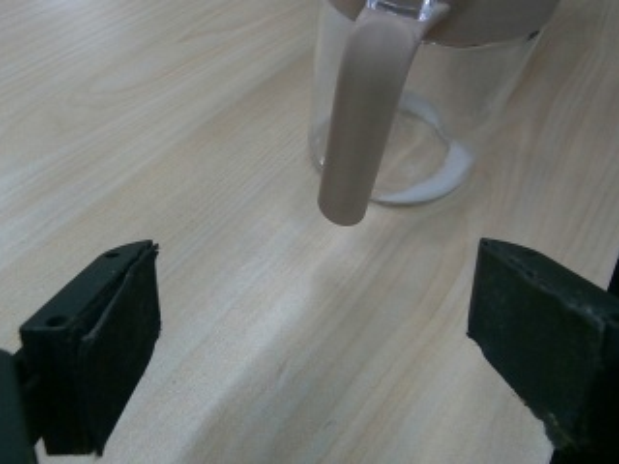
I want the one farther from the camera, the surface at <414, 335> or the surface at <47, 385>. The surface at <414, 335>.
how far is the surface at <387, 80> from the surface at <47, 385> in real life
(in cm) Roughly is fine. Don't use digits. Ten centimetres.
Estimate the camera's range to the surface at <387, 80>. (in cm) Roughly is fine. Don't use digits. Eleven centimetres.
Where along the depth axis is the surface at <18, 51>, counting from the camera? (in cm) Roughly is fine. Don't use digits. Twenty-five centimetres.
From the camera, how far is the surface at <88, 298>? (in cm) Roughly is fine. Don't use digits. Seven centimetres.
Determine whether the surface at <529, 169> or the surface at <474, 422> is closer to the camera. The surface at <474, 422>.
